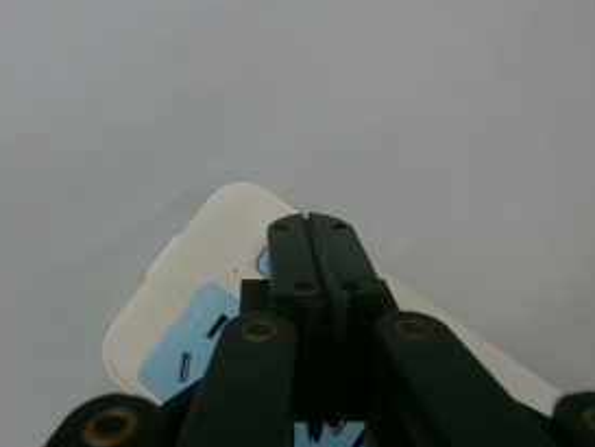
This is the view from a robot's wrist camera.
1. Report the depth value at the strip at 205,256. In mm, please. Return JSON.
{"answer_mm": 139}
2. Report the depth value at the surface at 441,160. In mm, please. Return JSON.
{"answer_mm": 177}
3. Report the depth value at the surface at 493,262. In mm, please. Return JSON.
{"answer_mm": 168}
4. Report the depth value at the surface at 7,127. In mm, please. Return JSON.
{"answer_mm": 182}
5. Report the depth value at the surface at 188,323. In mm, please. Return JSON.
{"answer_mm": 134}
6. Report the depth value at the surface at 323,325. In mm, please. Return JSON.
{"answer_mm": 82}
